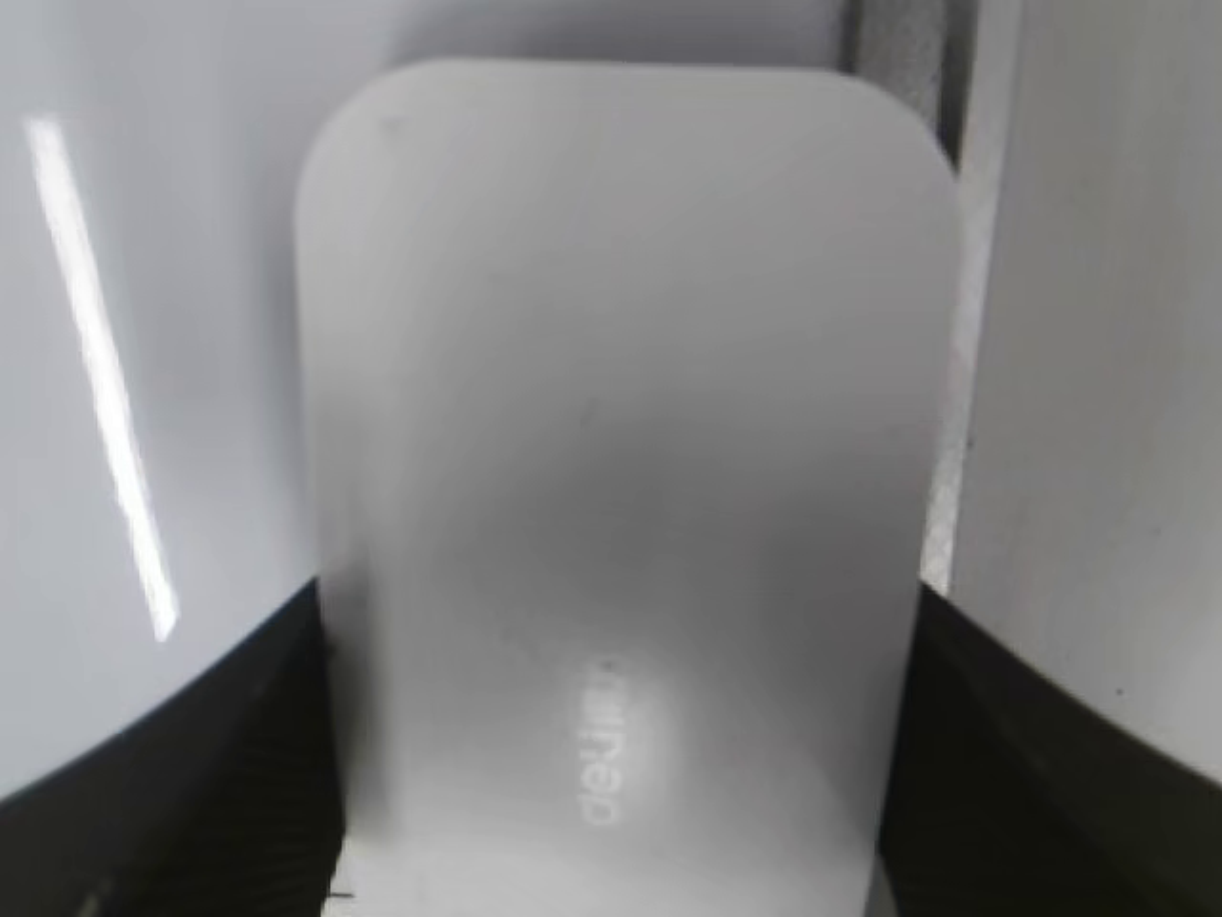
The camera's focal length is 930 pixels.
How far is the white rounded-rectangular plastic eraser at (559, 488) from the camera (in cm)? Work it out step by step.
Real size ~ 5.9 cm
Endpoints: (314, 488), (928, 488)
Apparent size = 928 - 314 = 614 px
Distance from the camera = focal length * real size / apparent size = 930 * 5.9 / 614 = 8.9 cm
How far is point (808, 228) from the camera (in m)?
0.08
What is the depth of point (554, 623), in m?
0.09
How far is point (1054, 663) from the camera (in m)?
0.14
